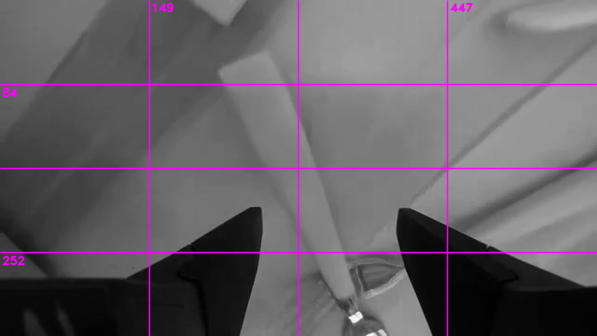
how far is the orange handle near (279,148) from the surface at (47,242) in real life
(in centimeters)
10.3
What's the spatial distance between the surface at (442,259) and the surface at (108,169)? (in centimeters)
12.0
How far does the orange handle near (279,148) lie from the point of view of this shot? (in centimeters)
11.7
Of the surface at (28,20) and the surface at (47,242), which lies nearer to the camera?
surface at (28,20)
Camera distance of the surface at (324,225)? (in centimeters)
13.5
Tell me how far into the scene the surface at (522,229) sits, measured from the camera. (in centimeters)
15.4
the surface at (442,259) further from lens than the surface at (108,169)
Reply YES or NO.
NO
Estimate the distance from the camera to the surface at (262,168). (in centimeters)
12.4
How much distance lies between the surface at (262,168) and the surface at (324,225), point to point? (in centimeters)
3.8
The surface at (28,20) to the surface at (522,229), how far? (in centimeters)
22.2
